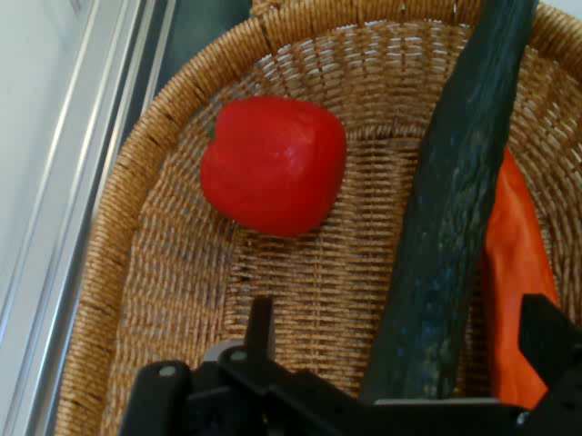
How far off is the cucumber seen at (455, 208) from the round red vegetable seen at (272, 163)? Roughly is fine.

Around 9 centimeters

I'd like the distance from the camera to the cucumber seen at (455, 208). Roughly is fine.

Around 22 centimeters

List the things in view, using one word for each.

Pepper, cucumber, carrot, basket, gripper

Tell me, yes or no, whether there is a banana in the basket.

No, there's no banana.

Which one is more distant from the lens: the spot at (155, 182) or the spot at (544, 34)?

The spot at (155, 182)

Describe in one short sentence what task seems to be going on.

A gripper seems to be picking up or placing vegetables in a wicker basket.

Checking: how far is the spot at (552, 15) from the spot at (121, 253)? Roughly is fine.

Around 23 centimeters

